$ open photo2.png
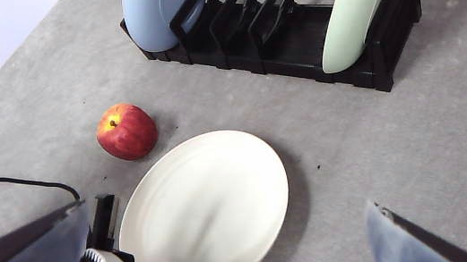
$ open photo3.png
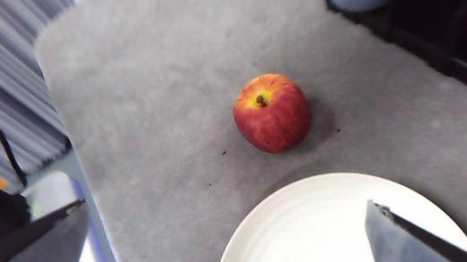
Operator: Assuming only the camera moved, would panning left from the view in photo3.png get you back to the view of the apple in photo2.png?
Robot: no
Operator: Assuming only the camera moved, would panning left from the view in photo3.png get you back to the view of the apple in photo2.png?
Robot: no
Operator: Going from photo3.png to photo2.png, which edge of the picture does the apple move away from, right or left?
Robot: right
